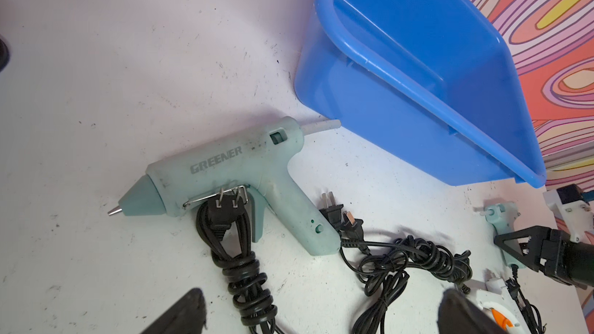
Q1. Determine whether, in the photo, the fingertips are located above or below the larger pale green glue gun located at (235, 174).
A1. In the photo, the fingertips are below the larger pale green glue gun located at (235, 174).

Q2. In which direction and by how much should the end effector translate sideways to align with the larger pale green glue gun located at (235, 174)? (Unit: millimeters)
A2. The side offset from the fingertips to the larger pale green glue gun located at (235, 174) works out to 73 mm left.

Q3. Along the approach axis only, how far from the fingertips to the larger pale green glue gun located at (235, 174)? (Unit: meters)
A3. The approach depth from the fingertips to the larger pale green glue gun located at (235, 174) is about 0.120 m.

